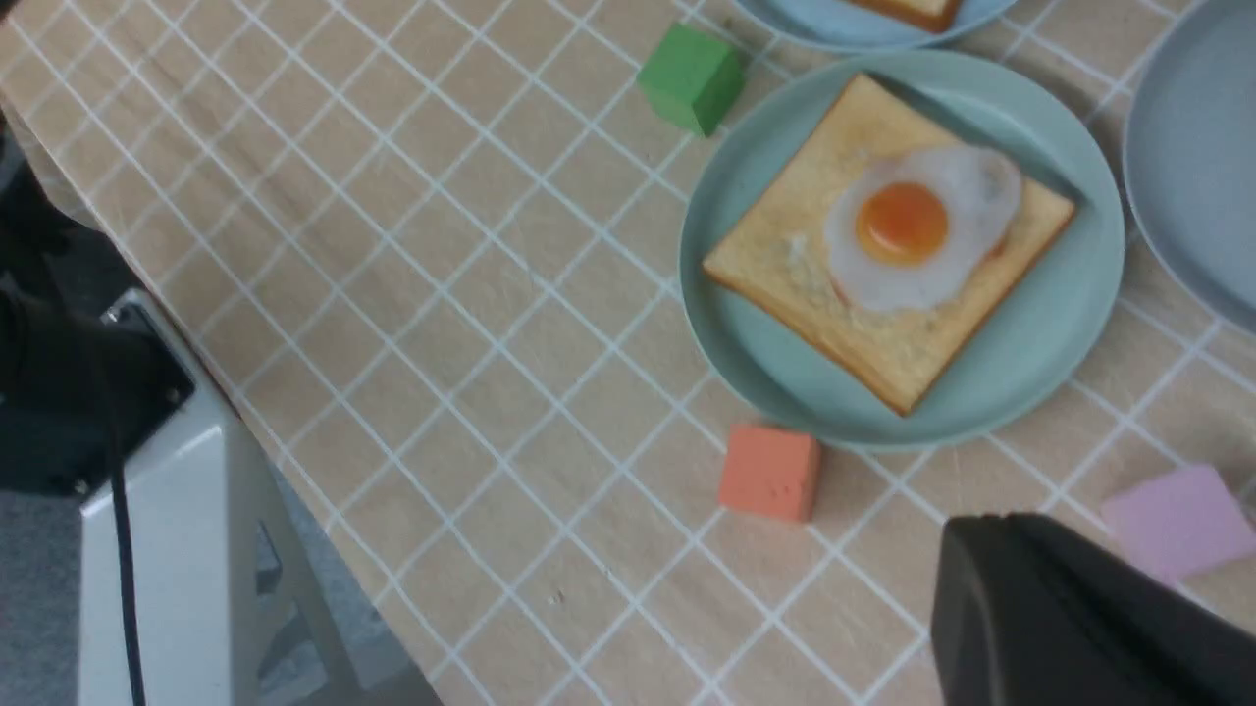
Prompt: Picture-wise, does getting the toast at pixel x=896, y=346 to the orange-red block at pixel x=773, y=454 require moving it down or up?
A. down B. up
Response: A. down

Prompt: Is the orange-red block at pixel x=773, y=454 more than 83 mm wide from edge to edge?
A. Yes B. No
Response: B. No

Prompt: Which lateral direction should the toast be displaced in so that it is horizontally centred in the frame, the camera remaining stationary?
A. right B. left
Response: B. left

